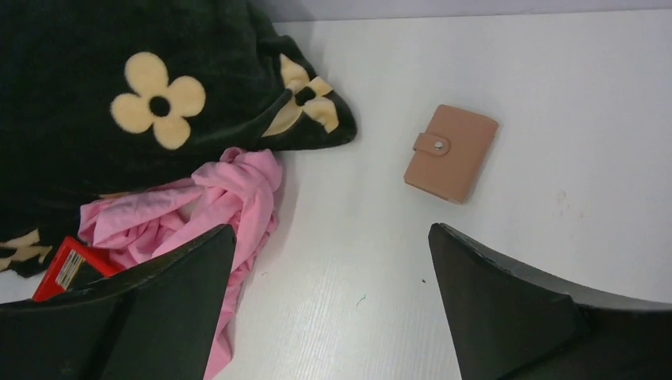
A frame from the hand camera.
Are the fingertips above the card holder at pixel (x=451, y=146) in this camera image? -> no
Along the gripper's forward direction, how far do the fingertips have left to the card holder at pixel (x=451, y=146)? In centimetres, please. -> 20.9cm
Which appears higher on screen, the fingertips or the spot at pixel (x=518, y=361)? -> the fingertips
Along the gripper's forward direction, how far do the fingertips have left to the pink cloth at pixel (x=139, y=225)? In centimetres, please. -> 18.5cm
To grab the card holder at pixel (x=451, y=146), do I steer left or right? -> right
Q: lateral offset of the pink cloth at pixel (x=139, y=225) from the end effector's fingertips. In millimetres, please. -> left by 274mm
